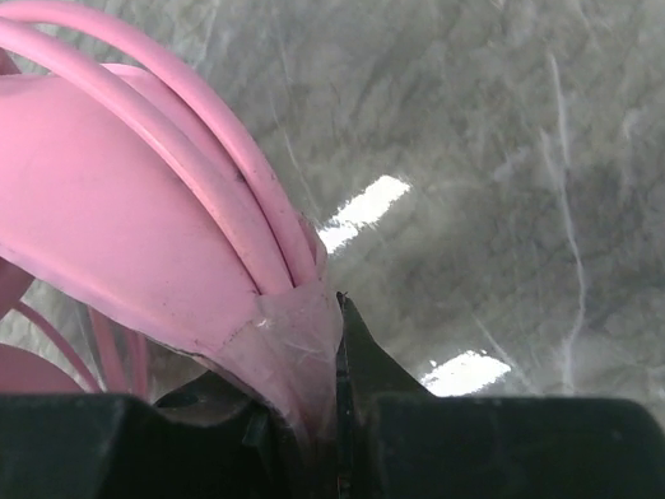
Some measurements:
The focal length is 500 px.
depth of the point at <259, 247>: 0.083 m.
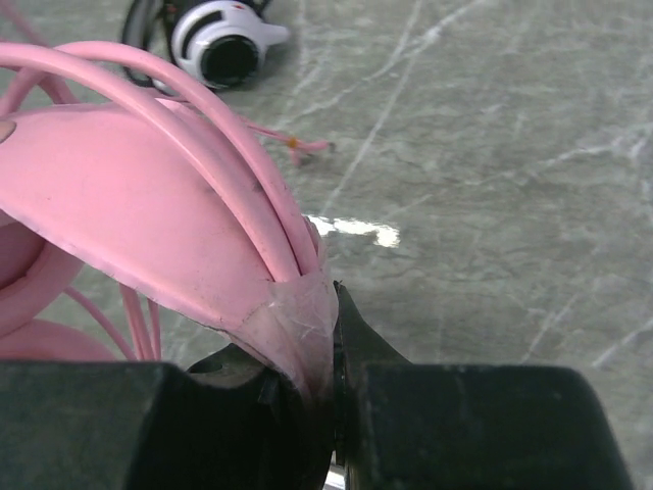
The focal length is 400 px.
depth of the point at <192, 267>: 0.080 m.
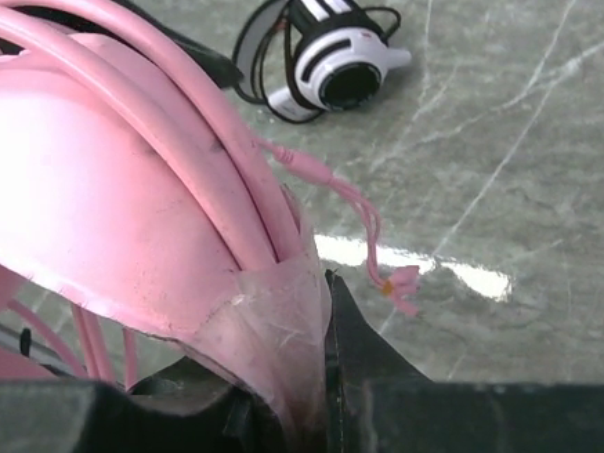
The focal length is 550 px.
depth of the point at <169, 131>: 0.085 m.
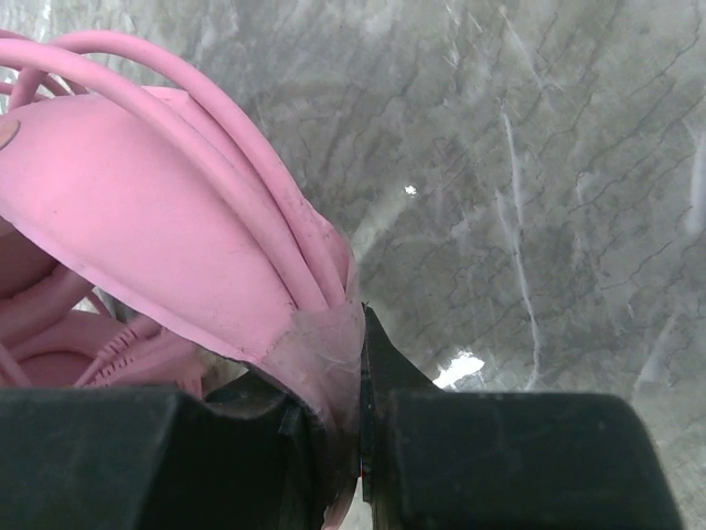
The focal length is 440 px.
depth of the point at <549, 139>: 0.121 m.
